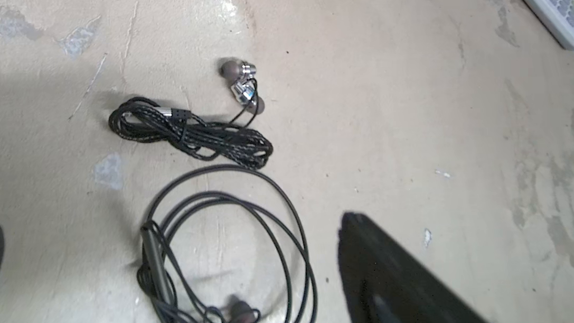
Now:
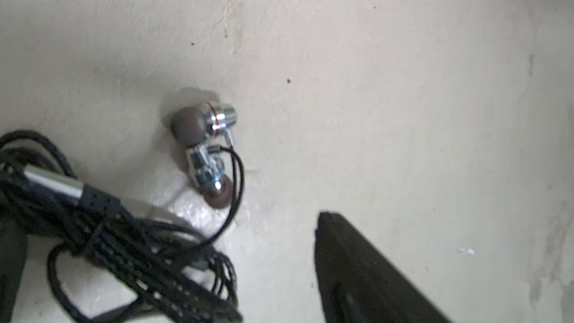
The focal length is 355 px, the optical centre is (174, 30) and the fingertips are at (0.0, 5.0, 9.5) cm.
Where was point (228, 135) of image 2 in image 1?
[256, 77]
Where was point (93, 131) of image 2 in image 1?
[187, 71]
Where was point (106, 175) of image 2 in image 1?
[195, 93]
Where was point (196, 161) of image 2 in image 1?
[237, 90]
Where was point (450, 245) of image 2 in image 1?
[427, 167]
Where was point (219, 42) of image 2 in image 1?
[244, 30]
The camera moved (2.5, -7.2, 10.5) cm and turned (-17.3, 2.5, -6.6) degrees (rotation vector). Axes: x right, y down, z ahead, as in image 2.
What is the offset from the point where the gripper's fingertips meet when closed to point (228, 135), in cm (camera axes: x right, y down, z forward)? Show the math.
Match in image 1: (256, 77)
Lens distortion: small
Without the rotation = (256, 77) rotated by (17.3, -2.5, 6.6) degrees = (240, -23)
Shift in y = -23 - 135 = -158 px
Pixels from centre = -23 - 30 = -53 px
Depth = (focal length * move down - pixels from centre * move ahead) / shift = (355 * (-7.2) - (-53) * 10.5) / (-158) = (-2556 - (-556.5)) / (-158) = -1999.5 / (-158) = 12.7 cm
Right of the camera ~ 1.9 cm
Down from the camera ~ 3.5 cm
From the fingertips = (right, down, depth) - fingertips = (1.9, 3.5, 12.7) - (0.0, 5.0, 9.5) = (1.9, -1.5, 3.2) cm
Between the fingers? no
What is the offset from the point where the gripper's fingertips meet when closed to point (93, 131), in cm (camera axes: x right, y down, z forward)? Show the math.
Match in image 1: (187, 71)
Lens distortion: small
Without the rotation = (187, 71) rotated by (17.3, -2.5, 6.6) degrees = (173, -37)
Shift in y = -37 - 131 = -168 px
Pixels from centre = -37 - 30 = -67 px
Depth = (focal length * move down - pixels from centre * move ahead) / shift = (355 * (-7.2) - (-67) * 10.5) / (-168) = (-2556 - (-703.5)) / (-168) = -1852.5 / (-168) = 11.0 cm
Right of the camera ~ -2.5 cm
Down from the camera ~ 3.0 cm
From the fingertips = (right, down, depth) - fingertips = (-2.5, 3.0, 11.0) - (0.0, 5.0, 9.5) = (-2.5, -2.0, 1.5) cm
Between the fingers? no
